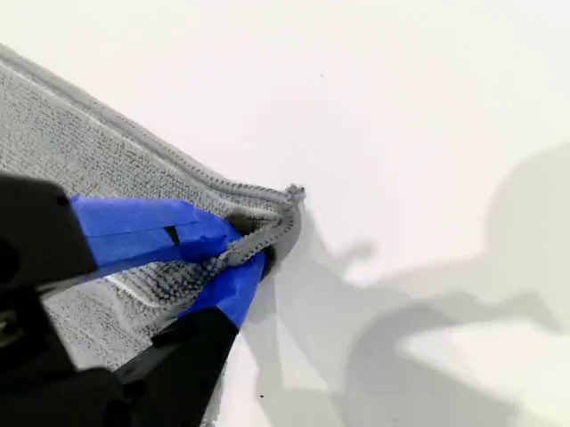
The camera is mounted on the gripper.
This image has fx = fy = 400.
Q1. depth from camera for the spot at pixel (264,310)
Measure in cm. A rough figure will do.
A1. Approximately 17 centimetres

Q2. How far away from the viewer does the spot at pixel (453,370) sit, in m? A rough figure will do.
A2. Approximately 0.14 metres

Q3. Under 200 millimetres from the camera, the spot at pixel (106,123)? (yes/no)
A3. Yes

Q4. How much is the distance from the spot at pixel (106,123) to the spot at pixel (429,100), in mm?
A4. Approximately 127 millimetres

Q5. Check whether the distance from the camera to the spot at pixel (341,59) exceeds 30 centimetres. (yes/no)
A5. No

